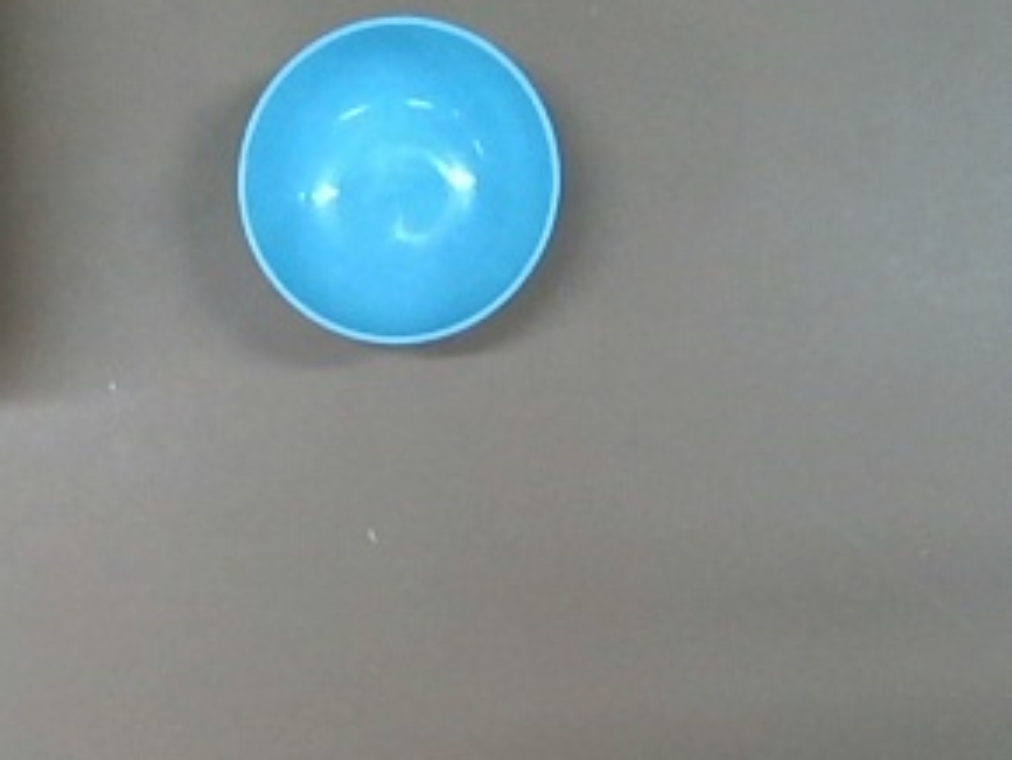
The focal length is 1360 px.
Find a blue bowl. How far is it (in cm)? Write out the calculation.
Location: (397, 155)
Edges: (399, 19), (399, 341)
Size in pixels = 341 - 19 = 322 px
Actual size ~ 13.7 cm
Distance = focal length * actual size / size in pixels = 1360 * 13.7 / 322 = 57.9 cm
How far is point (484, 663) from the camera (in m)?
0.640
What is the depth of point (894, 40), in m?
0.607
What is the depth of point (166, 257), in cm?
63.0
